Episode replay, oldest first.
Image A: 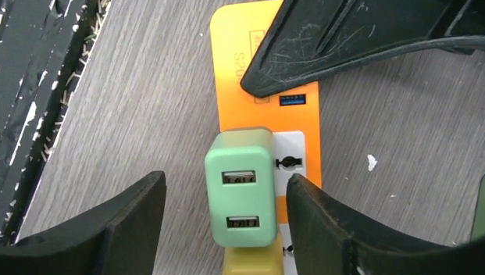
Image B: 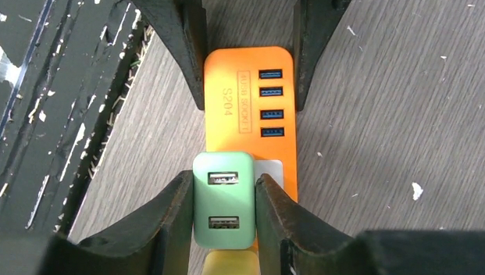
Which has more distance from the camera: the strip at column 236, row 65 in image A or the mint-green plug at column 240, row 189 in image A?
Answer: The strip is deeper.
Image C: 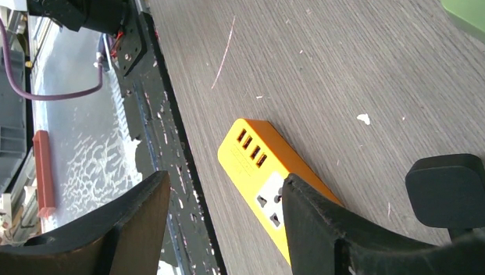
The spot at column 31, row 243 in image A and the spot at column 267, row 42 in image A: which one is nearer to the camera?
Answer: The spot at column 31, row 243 in image A is nearer the lens.
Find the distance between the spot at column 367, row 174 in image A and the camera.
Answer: The spot at column 367, row 174 in image A sits about 223 mm away.
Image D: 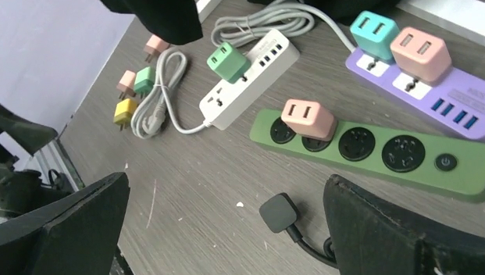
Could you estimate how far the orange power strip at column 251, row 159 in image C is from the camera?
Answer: That's 278 mm.
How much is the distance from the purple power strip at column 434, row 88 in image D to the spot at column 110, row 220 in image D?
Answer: Straight line: 306 mm.
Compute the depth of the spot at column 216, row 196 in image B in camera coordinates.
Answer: The depth is 136 mm.
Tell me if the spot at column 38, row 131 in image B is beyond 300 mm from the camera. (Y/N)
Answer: N.
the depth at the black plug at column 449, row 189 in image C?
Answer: That's 171 mm.
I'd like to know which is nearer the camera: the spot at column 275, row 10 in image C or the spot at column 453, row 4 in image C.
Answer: The spot at column 453, row 4 in image C, by the look of it.
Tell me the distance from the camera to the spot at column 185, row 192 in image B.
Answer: Depth: 118 mm.
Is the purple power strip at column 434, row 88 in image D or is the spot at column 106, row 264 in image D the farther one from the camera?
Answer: The purple power strip at column 434, row 88 in image D is further.
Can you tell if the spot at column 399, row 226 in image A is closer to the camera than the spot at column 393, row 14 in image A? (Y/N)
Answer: N.
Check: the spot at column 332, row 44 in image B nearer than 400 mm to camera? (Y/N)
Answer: Y.
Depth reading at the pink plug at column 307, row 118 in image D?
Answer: 329 mm or so.
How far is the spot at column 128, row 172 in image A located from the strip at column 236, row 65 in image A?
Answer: Roughly 97 mm in a straight line.
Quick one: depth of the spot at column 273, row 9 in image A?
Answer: Somewhere near 161 mm.
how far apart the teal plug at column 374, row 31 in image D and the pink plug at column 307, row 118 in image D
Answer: The distance is about 103 mm.
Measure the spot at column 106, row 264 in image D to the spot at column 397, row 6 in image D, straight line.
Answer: It comes to 413 mm.
